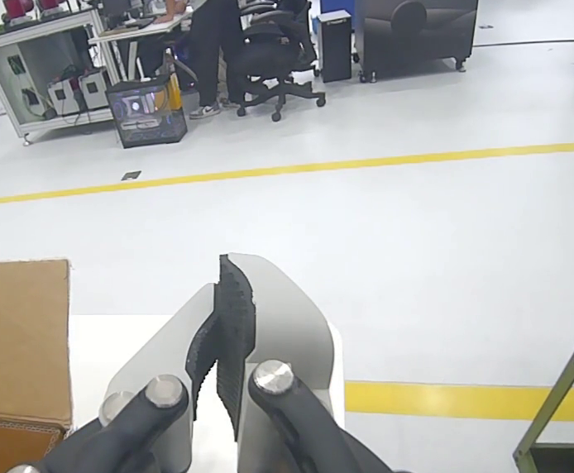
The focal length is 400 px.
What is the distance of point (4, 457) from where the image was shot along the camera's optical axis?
10.89 inches

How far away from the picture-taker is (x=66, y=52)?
3.238 meters

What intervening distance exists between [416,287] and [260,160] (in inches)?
51.10

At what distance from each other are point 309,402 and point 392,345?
1.211 metres

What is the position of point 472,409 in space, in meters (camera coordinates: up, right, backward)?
(-0.442, 0.473, -1.022)

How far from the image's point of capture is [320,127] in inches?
104.67

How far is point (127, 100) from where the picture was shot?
2719mm

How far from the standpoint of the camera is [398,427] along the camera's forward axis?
0.993 metres

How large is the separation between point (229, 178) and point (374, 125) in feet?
3.199

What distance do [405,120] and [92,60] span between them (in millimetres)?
2620

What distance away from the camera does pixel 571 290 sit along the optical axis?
1.342m

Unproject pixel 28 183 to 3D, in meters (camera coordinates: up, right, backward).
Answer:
(0.377, -1.783, -2.544)

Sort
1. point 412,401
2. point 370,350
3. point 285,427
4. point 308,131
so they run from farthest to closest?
1. point 308,131
2. point 370,350
3. point 412,401
4. point 285,427

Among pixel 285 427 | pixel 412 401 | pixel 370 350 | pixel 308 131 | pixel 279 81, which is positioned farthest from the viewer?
pixel 279 81

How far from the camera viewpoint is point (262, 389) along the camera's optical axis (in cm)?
8.3

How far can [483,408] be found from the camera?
102.5 centimetres

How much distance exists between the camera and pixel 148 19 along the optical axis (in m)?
2.890

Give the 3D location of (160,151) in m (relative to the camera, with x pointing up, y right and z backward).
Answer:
(0.577, -0.878, -2.688)

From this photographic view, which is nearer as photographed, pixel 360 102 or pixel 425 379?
pixel 425 379

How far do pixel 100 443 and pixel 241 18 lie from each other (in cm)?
307.7

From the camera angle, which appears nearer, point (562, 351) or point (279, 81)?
point (562, 351)

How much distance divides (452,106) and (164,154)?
1.858m

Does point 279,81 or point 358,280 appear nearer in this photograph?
point 358,280
